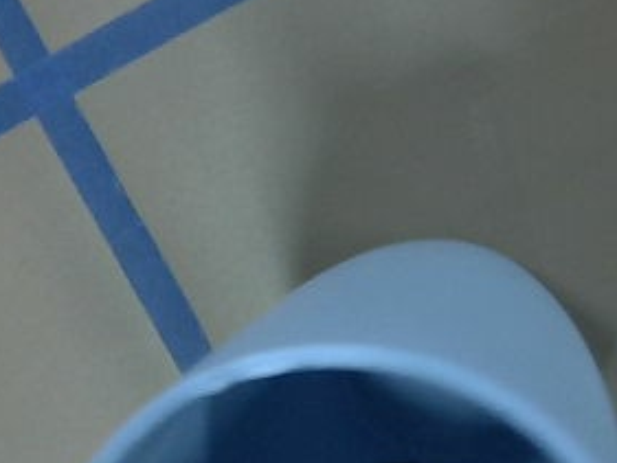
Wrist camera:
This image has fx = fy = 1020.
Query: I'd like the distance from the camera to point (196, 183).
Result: 9.2 in
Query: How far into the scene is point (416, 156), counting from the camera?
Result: 8.7 in
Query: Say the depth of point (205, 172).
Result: 9.1 in
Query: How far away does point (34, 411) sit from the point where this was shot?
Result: 10.0 in
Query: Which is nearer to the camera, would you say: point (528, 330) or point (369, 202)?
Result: point (528, 330)
